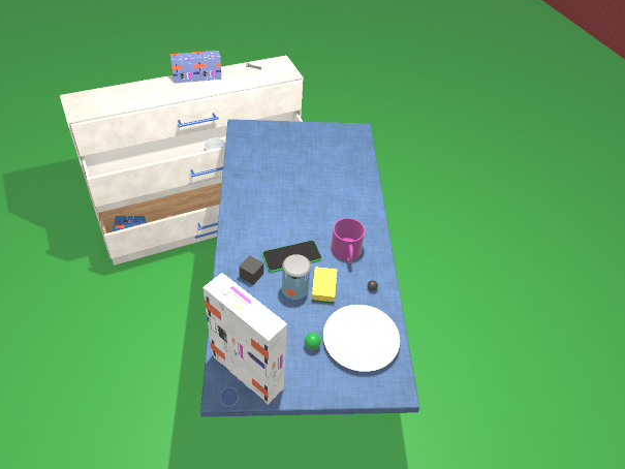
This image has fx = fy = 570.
Q1. Find the depth of point <370, 360>. [m]
A1. Roughly 1.4 metres.

Q2. From this vantage point, how far off is point <331, 268>? [m]
A2. 1.6 metres or so.

Q3. If I'm looking through this camera, how far away is point <183, 166>? [m]
A3. Roughly 2.1 metres from the viewpoint.

